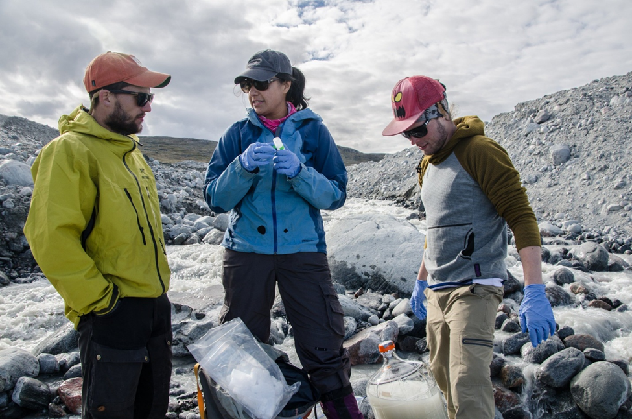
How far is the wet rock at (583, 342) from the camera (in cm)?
406.2
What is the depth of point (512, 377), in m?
3.706
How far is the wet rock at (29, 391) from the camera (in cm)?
361.7
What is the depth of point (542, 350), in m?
3.996
